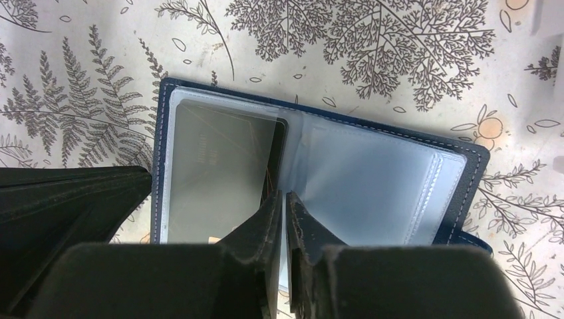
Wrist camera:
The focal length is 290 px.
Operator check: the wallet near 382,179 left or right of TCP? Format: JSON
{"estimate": "right"}
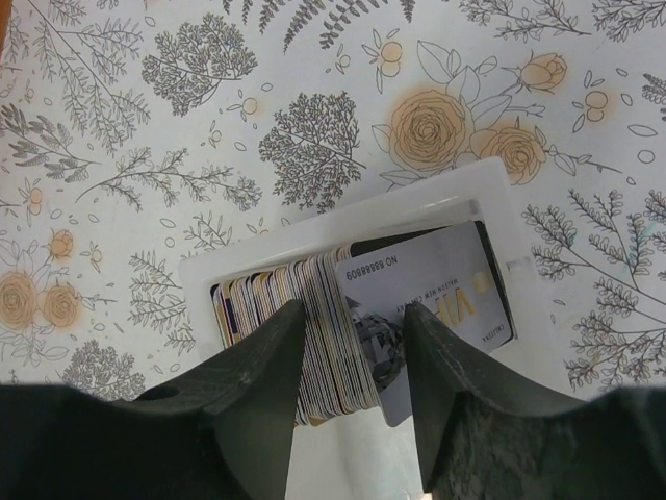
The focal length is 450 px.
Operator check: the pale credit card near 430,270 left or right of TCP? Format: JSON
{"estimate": "right"}
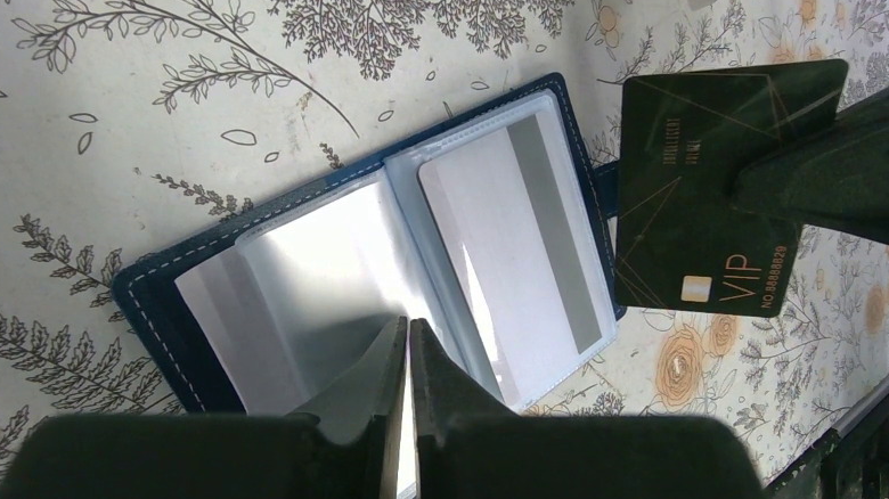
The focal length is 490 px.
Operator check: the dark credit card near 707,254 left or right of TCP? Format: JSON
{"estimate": "right"}
